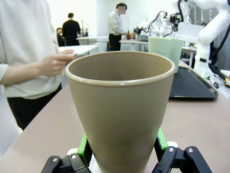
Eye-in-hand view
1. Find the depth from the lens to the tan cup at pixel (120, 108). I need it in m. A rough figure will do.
I'd estimate 0.07 metres.
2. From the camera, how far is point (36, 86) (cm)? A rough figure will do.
The camera is 46 centimetres from point (36, 86).
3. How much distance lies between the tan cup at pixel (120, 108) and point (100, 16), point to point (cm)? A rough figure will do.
About 424 centimetres apart.
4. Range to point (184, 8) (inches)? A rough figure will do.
33 inches or so.
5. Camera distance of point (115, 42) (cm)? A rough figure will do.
Roughly 247 centimetres.
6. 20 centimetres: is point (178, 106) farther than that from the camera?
Yes.
